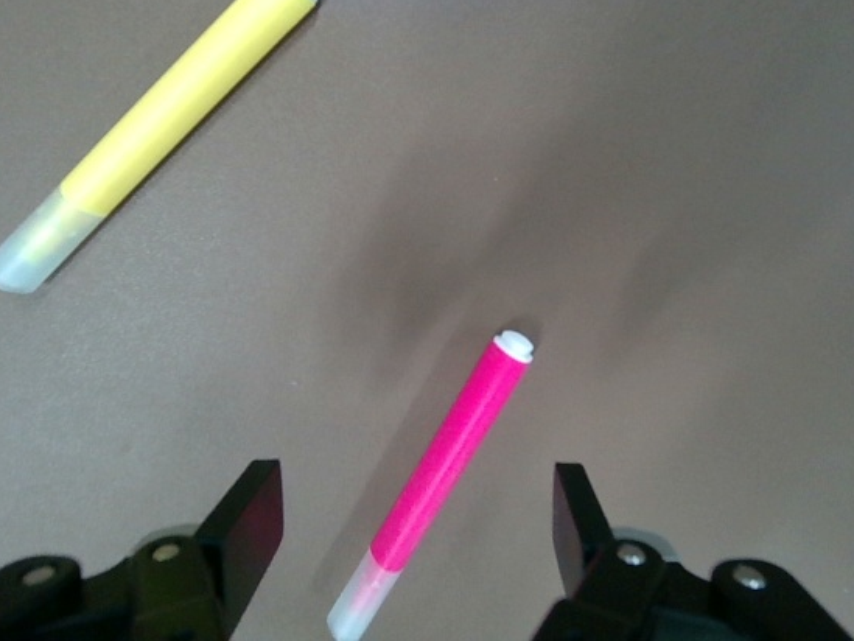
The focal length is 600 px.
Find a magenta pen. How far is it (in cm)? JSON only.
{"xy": [506, 360], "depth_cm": 20.6}
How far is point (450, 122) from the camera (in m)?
0.193
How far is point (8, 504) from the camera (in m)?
0.208
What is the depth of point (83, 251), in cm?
19.1
